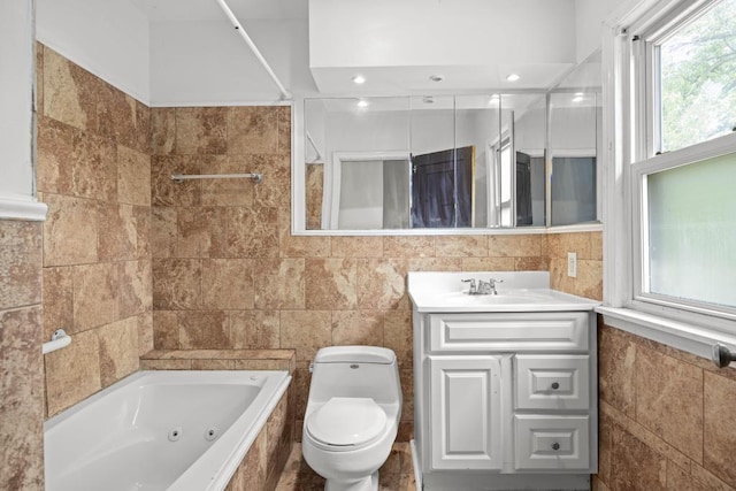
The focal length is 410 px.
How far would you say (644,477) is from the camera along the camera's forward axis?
1.56 meters

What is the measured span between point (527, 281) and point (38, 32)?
2.65 meters

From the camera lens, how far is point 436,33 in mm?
2070

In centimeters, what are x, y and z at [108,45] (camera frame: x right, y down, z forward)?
(-135, -104, 212)

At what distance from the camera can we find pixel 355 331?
96.5 inches

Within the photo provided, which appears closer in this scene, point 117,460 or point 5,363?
point 5,363

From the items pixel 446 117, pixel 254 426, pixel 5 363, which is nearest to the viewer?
pixel 5 363

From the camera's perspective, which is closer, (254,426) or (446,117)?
(254,426)

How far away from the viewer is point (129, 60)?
2297 millimetres

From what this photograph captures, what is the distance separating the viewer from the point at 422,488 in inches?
77.0

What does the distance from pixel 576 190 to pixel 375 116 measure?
3.89ft

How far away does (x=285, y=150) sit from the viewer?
246 cm

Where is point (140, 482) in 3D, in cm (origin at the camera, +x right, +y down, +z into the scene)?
(-102, 107, 184)

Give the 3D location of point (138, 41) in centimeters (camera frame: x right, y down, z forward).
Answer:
(-134, -119, 239)

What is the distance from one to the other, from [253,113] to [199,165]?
0.45 meters

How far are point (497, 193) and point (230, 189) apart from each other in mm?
1591

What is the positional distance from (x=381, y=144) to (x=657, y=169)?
1384 millimetres

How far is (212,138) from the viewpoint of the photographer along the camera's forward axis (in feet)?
8.07

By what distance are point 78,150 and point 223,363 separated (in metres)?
1.31

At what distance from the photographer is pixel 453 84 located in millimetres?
2326

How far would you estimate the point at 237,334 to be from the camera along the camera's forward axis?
8.14 feet

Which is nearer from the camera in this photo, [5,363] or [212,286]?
[5,363]

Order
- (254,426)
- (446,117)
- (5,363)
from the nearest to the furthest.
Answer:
1. (5,363)
2. (254,426)
3. (446,117)
